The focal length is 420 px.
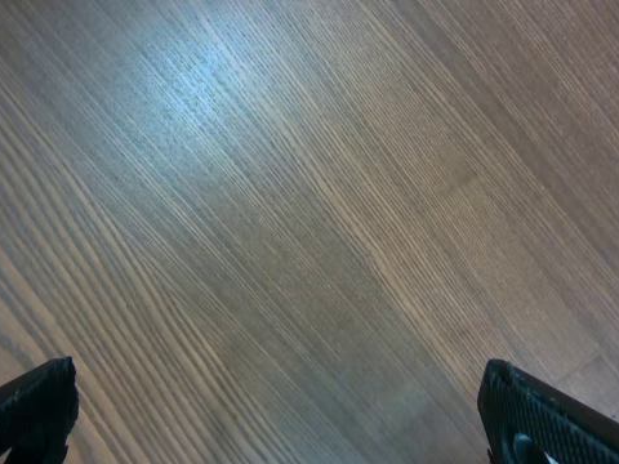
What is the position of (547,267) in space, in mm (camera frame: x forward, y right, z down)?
(313, 171, 26)

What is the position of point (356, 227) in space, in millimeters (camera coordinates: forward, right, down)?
(295, 32, -3)

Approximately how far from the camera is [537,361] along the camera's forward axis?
0.315 meters

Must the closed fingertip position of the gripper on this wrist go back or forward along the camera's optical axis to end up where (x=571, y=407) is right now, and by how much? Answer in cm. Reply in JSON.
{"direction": "back", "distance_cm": 2.3}

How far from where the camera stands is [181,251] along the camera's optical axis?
280 millimetres

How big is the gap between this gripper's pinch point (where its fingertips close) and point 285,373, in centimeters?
20.7

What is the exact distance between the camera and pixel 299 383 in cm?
29.3

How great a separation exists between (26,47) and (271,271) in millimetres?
221

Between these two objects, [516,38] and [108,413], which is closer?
[108,413]

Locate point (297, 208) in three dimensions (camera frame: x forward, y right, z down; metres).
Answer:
(0.289, -0.009, -0.016)

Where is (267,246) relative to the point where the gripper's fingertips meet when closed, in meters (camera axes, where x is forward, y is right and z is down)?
(0.192, -0.022, -0.024)

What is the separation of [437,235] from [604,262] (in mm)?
128

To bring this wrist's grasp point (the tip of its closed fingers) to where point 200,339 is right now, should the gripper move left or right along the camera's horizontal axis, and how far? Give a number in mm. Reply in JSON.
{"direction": "left", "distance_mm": 68}

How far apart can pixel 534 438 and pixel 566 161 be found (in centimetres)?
28.8

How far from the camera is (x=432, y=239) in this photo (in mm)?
302

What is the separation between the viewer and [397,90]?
296 mm

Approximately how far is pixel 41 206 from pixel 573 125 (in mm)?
376

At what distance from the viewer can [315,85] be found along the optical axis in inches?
11.35

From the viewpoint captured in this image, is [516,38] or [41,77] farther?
[516,38]

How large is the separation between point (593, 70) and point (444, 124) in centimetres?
11.9

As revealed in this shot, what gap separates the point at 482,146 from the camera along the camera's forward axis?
30.5cm

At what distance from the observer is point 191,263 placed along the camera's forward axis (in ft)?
0.922

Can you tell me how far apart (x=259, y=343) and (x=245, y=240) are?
0.072m

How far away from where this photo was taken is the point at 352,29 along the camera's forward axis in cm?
29.1

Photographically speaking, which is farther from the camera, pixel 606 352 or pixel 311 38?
pixel 606 352
